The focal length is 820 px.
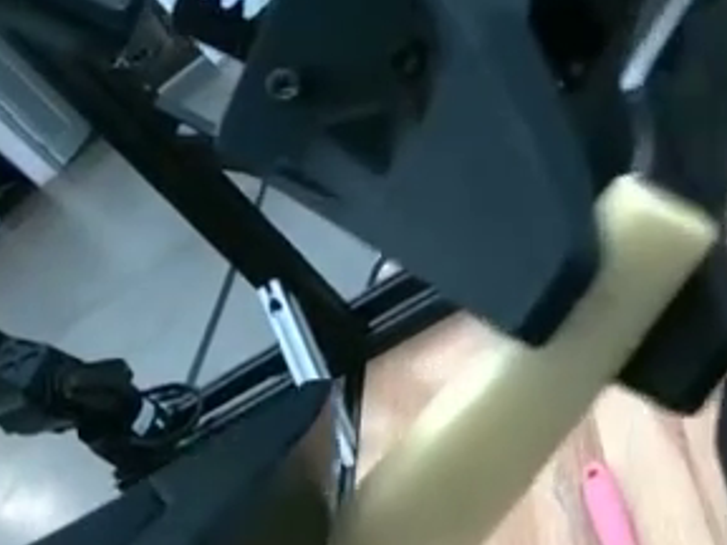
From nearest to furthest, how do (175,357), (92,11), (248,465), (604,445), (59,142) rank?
(248,465) < (92,11) < (604,445) < (175,357) < (59,142)

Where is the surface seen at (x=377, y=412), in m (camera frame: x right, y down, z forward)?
(0.012, 0.106, 0.624)

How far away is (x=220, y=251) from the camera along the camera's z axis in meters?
0.627

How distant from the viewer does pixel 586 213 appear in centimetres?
8.1

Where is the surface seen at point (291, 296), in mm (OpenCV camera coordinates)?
(-54, 19, 643)

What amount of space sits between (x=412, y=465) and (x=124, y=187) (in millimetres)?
5302

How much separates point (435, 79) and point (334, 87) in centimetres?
1.9

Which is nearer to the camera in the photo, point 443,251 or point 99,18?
point 443,251

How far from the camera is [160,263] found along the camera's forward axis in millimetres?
4163

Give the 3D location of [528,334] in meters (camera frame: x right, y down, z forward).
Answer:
(0.017, 0.006, 0.084)

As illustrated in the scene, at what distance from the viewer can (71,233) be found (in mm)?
5102

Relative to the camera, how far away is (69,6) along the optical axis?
5.53 inches

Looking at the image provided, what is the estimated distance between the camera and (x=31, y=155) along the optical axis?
18.047ft

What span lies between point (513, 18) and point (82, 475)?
3312 mm

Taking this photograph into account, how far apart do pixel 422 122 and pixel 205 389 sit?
0.719m

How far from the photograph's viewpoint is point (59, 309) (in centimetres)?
441.1

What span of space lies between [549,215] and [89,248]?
16.356 feet

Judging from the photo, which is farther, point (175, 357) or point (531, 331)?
point (175, 357)

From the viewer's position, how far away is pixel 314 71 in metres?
0.120

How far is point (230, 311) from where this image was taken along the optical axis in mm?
3379

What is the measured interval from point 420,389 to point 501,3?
0.520m

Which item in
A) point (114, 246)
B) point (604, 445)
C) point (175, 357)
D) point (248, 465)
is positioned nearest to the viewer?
point (248, 465)

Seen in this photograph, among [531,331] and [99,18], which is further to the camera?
[99,18]
